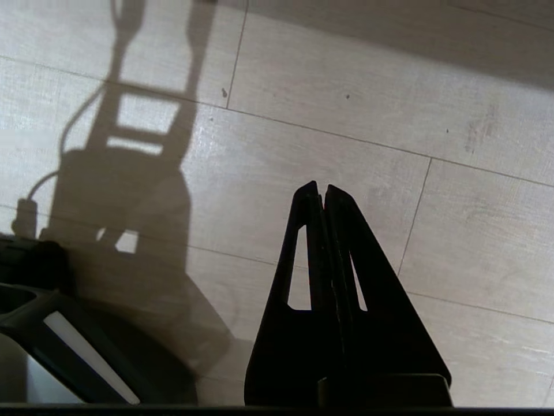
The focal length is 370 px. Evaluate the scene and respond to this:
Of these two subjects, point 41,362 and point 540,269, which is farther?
point 540,269

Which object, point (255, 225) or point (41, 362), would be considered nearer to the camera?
point (41, 362)

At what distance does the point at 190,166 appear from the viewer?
1.677ft

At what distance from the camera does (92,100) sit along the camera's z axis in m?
0.502

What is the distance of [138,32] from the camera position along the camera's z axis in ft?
1.596

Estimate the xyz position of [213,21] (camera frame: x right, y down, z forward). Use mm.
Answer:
(-81, -239, 481)

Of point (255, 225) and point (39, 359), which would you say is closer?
point (39, 359)

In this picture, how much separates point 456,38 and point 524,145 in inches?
6.73

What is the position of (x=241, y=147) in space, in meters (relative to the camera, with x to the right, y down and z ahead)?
(-0.047, -0.082, 0.505)

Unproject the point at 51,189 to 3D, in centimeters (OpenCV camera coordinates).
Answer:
(-30.8, -2.6, 52.2)

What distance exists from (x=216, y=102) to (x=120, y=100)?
0.127 m

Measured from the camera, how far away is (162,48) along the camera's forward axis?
0.488 metres

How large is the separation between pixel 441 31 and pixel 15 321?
1.822ft

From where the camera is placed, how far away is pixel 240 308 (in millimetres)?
537

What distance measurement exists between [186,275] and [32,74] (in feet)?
1.094

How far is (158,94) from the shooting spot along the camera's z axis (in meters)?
0.498

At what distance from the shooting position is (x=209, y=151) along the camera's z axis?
19.97 inches

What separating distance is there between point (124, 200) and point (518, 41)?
22.26 inches

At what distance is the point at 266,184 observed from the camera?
0.511 metres

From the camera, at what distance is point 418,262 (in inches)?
20.34

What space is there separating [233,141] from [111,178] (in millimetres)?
175
